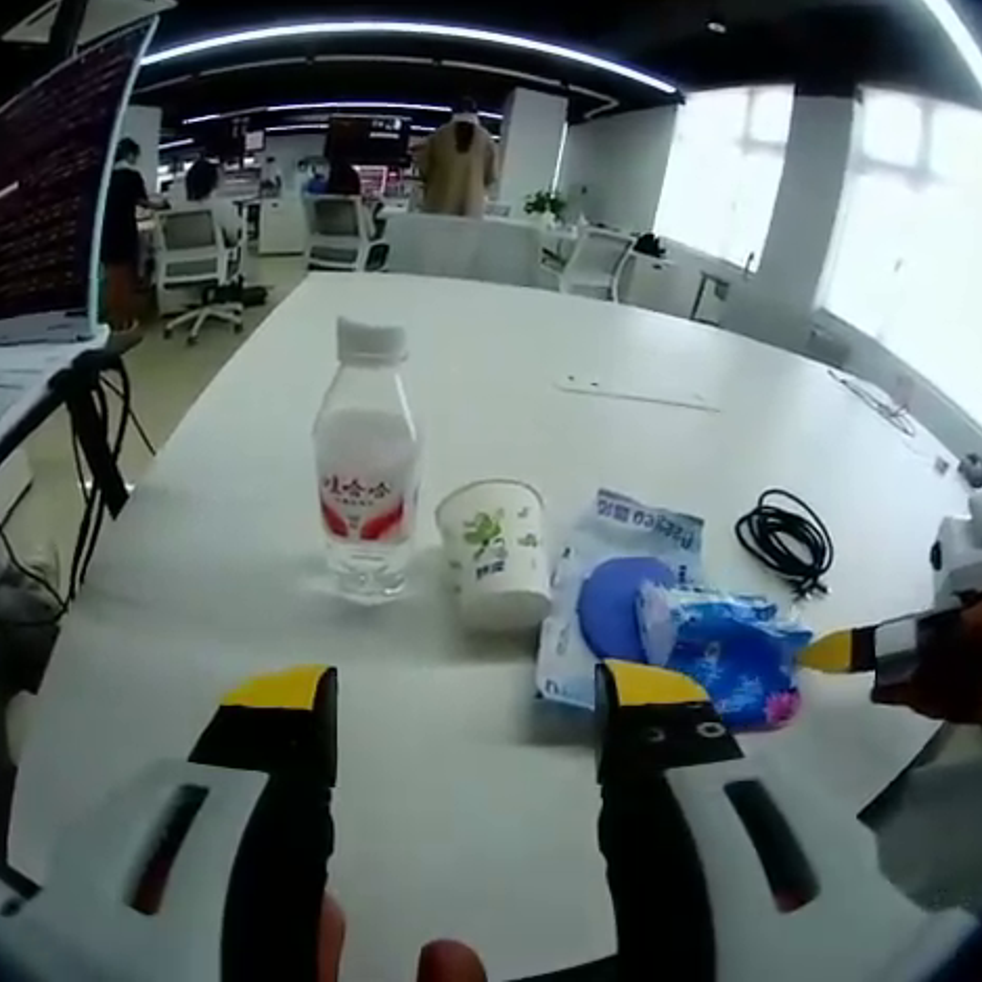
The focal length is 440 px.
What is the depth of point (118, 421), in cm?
161.7
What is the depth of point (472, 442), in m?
0.430
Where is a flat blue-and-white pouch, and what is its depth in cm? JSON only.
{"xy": [606, 589], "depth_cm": 28.5}
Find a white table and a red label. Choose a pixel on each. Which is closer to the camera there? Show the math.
White table: at (478, 815), depth ≈ 16.9 cm
Red label: at (371, 514), depth ≈ 21.4 cm
Compare the depths: 16.9 < 21.4
Answer: white table
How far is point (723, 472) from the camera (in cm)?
46.2
